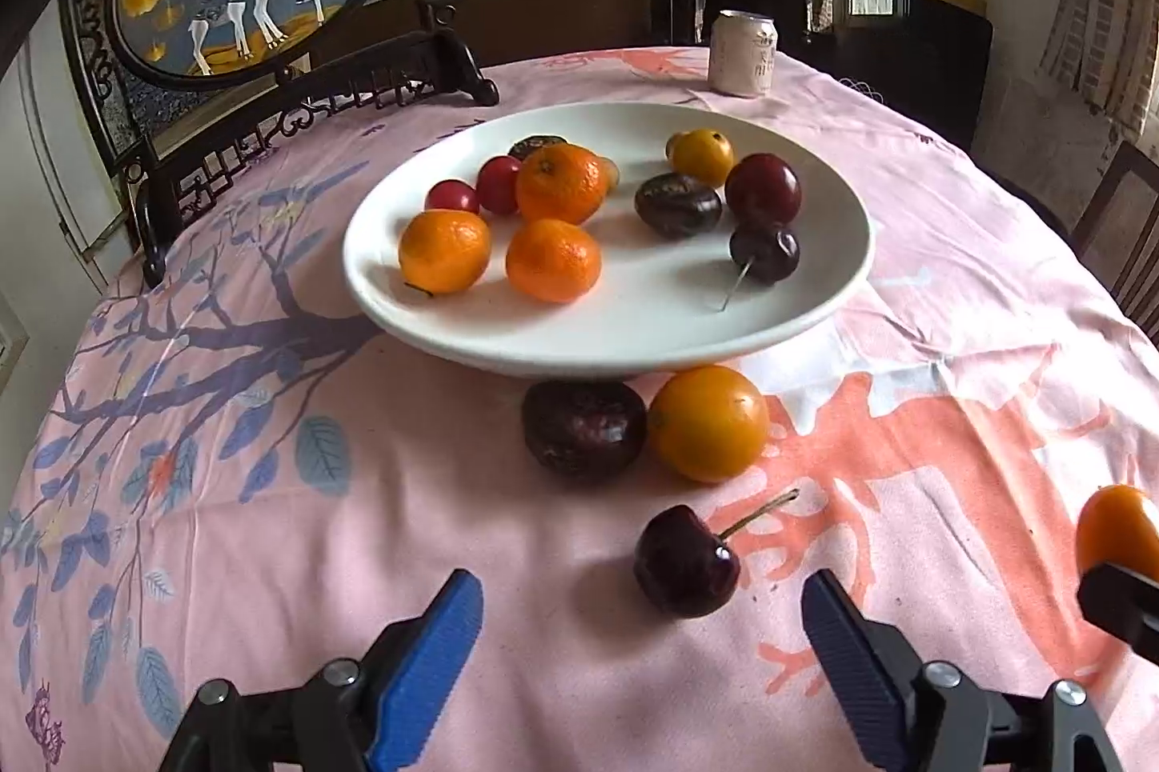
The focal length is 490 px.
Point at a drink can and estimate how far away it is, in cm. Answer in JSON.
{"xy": [744, 42], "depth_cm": 33.9}
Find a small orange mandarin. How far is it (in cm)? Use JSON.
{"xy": [442, 243], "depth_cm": 17.2}
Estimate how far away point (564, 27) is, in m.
0.796
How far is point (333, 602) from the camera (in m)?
0.131
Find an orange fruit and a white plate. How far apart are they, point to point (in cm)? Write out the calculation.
Orange fruit: pixel (709, 417), depth ≈ 14.1 cm
White plate: pixel (651, 312), depth ≈ 19.4 cm
Offset across the image ≈ 4.8 cm
Depth offset = 19.4 − 14.1 = 5.3 cm
Distance = √(offset across the image² + depth offset²) = √(4.8² + 5.3²) = 7.2 cm
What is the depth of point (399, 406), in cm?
17.5
